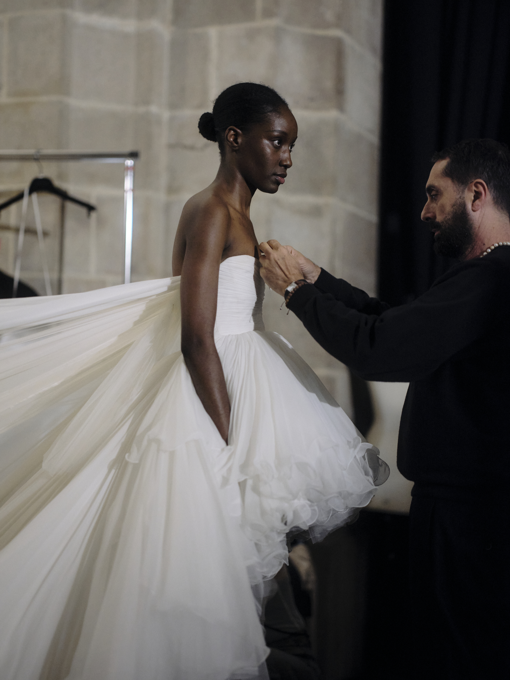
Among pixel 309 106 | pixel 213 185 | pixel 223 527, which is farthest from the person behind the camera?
pixel 309 106

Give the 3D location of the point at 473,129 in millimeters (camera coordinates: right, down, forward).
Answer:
(1090, -1048, 3008)

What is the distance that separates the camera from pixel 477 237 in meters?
1.67

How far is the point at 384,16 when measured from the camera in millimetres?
3332

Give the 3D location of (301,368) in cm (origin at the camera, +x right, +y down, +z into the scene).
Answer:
(12, 8, 160)

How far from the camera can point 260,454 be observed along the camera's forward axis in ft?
4.24

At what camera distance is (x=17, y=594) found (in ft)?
4.13

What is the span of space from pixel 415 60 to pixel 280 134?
6.77 ft

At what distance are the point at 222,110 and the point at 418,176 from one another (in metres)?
1.89

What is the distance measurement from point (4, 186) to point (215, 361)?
2243 mm

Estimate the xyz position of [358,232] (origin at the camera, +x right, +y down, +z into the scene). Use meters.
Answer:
(0.55, -0.57, 3.19)

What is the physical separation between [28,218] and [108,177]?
0.45 meters

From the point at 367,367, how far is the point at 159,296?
59 centimetres

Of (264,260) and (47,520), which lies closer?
(47,520)

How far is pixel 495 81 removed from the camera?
2.98 metres

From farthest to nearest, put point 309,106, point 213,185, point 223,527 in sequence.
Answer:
point 309,106
point 213,185
point 223,527

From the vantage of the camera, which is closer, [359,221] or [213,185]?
[213,185]

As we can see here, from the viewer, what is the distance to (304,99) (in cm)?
295

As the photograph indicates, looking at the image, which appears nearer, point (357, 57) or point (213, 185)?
point (213, 185)

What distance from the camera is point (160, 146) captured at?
3096 millimetres

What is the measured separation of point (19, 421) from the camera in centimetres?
153

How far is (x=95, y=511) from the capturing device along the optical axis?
133 centimetres

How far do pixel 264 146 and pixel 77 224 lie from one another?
177 centimetres
